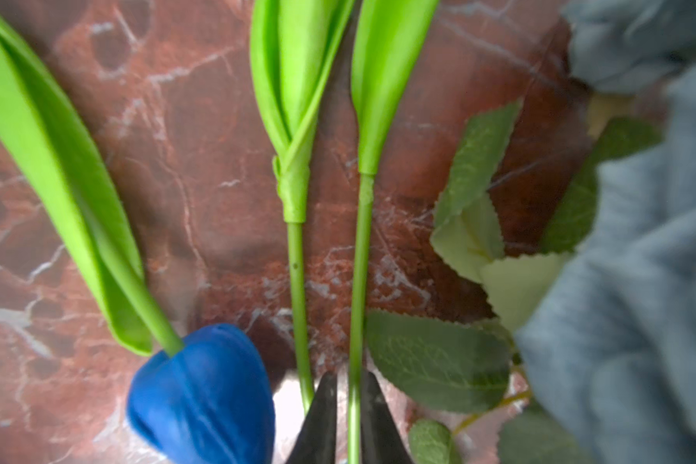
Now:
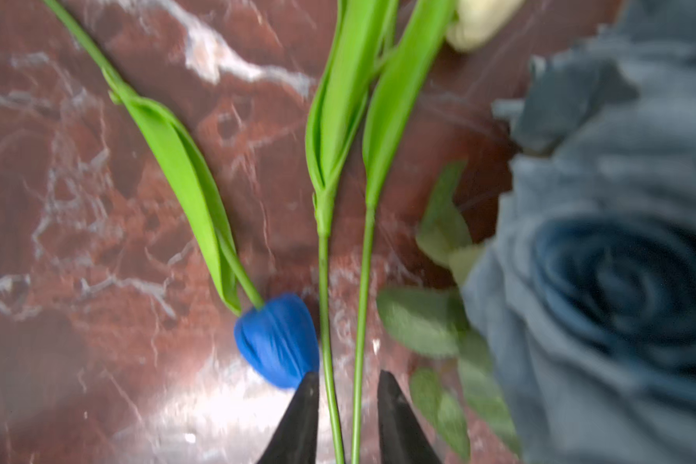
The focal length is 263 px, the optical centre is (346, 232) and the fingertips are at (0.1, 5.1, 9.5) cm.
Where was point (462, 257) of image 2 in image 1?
[513, 273]
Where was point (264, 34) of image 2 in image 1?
out of view
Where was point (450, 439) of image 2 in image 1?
out of view
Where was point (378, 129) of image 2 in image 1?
[379, 40]
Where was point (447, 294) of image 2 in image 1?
[478, 328]
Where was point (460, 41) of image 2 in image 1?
out of view
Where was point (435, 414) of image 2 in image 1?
out of view
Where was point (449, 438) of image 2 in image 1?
out of view
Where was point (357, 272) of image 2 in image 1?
[336, 285]
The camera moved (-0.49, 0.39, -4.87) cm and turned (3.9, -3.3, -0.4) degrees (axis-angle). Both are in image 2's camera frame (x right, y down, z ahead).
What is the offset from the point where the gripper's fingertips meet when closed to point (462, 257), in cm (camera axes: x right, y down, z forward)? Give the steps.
In image 1: (513, 273)
Lens distortion: small
Without the rotation = (513, 273) rotated by (-3.9, 3.3, 0.4) degrees = (537, 295)
Parallax in x = 537 - 462 = 75 px
Pixels from centre = 537 - 346 = 191 px
Depth = (focal length * move right - pixels from centre * move ahead) / parallax = (263 * (-0.49) - 191 * (-4.87)) / 75 = (-128.87 - (-930.17)) / 75 = 801.3 / 75 = 10.7 cm
Right of the camera = (x - centre x) * depth / focal length = (462 - 346) * 10.7 / 263 = 4.7 cm
Down from the camera = (y - centre y) * depth / focal length = (257 - 232) * 10.7 / 263 = 1.0 cm
From the fingertips = (right, down, depth) - fingertips = (4.7, 1.0, 10.7) - (0.1, 5.1, 9.5) = (4.6, -4.1, 1.2) cm
Is that point where the fingertips would close? no
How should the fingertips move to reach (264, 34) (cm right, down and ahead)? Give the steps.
In image 1: out of view, so can't triangulate
Estimated depth ~ 13.1 cm
Right of the camera ~ -4.1 cm
Down from the camera ~ -9.2 cm
From the fingertips = (right, down, depth) - fingertips = (-4.1, -9.2, 13.1) - (0.1, 5.1, 9.5) = (-4.2, -14.3, 3.6) cm
Is that point where the fingertips would close? no
